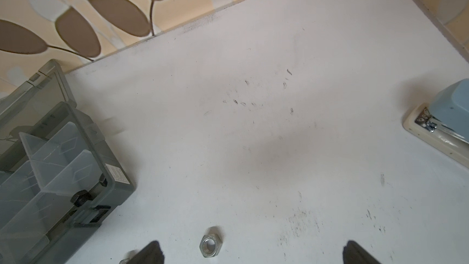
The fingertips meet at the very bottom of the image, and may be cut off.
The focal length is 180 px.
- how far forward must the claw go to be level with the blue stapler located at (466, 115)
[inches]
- Approx. 4 in.
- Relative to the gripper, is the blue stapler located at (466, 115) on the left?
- No.
